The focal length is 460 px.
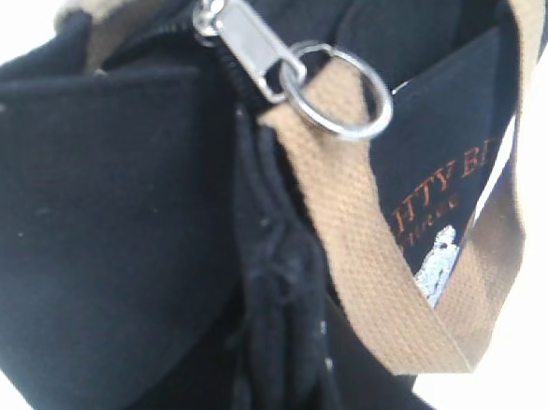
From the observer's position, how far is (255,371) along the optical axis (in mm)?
77

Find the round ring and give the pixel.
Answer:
[337, 91]

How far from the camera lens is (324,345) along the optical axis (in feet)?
0.277

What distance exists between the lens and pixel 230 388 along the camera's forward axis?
71 mm

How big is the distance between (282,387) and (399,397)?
0.018 metres

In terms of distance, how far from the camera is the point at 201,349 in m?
0.084

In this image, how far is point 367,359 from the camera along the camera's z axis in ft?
0.269

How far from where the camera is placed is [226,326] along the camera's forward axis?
92mm

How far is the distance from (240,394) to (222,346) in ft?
0.048

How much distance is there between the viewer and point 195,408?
66 millimetres

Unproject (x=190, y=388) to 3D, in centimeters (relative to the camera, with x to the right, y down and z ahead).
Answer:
(-1.3, 2.8, 7.2)

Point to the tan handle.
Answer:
(363, 233)

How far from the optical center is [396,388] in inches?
2.90

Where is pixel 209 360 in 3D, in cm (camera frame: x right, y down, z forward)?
(-1.1, 2.7, 8.0)

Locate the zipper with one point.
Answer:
[252, 50]

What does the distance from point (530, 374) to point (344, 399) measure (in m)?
0.174
